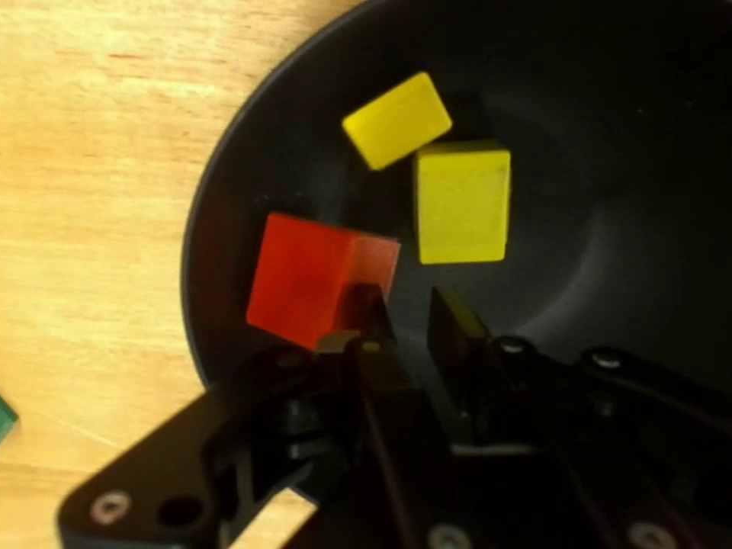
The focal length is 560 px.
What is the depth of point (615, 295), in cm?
19.9
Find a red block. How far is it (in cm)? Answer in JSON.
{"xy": [320, 258], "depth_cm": 15.9}
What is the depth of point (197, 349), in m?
0.163
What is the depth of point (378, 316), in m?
0.146
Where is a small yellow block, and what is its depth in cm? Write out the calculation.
Location: (401, 120)
Edges: (357, 148), (439, 98)
Span in the image = √((439 − 357)² + (148 − 98)²) = 96 px
True span ≈ 2.7 cm
Depth = focal length × true span / span in the image = 560 × 2.7 / 96 = 15.8 cm
